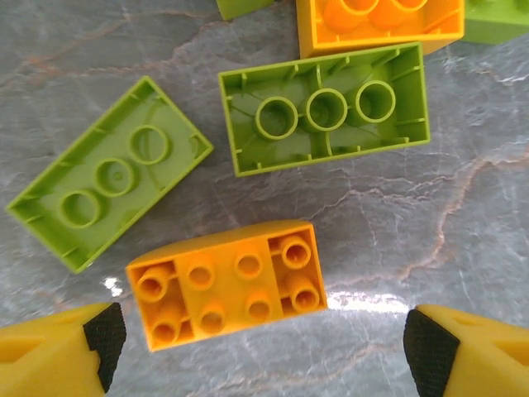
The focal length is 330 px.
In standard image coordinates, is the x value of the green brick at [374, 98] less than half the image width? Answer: No.
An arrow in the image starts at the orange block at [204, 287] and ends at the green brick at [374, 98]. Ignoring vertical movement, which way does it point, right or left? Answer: Right.
